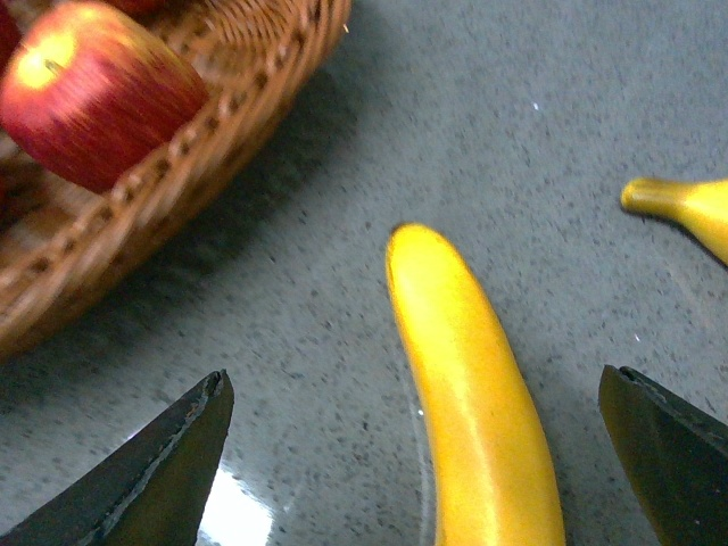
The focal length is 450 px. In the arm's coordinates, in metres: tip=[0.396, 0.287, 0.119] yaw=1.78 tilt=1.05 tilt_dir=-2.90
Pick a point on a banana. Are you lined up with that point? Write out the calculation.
Banana: at (496, 488)
Spot straight below the gripper: (395, 448)
Error right in the image: about 0.028 m
Error up in the image: about -0.018 m
Image right, in the arm's axes = (cos(yaw), sin(yaw)) = (cos(1.78), sin(1.78)) = (-0.208, 0.978)
Image up, in the arm's axes = (-sin(yaw), cos(yaw)) = (-0.978, -0.208)
Move = error right * image right + error up * image up = 0.028 * (-0.208, 0.978) + (-0.018) * (-0.978, -0.208) = (0.012, 0.031) m
New position = tip + move = (0.396, 0.287) + (0.012, 0.031) = (0.408, 0.318) m
Length of the move = sqrt(0.012^2 + 0.031^2) = 0.033 m
Lined up (within 0.02 m)? 0.033 >= 0.02, so no
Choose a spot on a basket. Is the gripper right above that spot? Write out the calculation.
Basket: at (72, 241)
Spot straight below the gripper: (395, 448)
Error right in the image: about -0.101 m
Error up in the image: about 0.048 m
Image right, in the arm's axes = (cos(yaw), sin(yaw)) = (cos(1.78), sin(1.78)) = (-0.208, 0.978)
Image up, in the arm's axes = (-sin(yaw), cos(yaw)) = (-0.978, -0.208)
Move = error right * image right + error up * image up = -0.101 * (-0.208, 0.978) + 0.048 * (-0.978, -0.208) = (-0.026, -0.109) m
New position = tip + move = (0.396, 0.287) + (-0.026, -0.109) = (0.370, 0.178) m
Length of the move = sqrt((-0.026)^2 + (-0.109)^2) = 0.112 m
Lined up (within 0.02 m)? 0.112 >= 0.02, so no
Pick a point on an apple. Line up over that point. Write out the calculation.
Apple: at (94, 90)
Spot straight below the gripper: (395, 448)
Error right in the image: about -0.104 m
Error up in the image: about 0.104 m
Image right, in the arm's axes = (cos(yaw), sin(yaw)) = (cos(1.78), sin(1.78)) = (-0.208, 0.978)
Image up, in the arm's axes = (-sin(yaw), cos(yaw)) = (-0.978, -0.208)
Move = error right * image right + error up * image up = -0.104 * (-0.208, 0.978) + 0.104 * (-0.978, -0.208) = (-0.080, -0.123) m
New position = tip + move = (0.396, 0.287) + (-0.080, -0.123) = (0.316, 0.164) m
Length of the move = sqrt((-0.080)^2 + (-0.123)^2) = 0.147 m
Lined up before the move (within 0.02 m)? 0.147 >= 0.02, so no
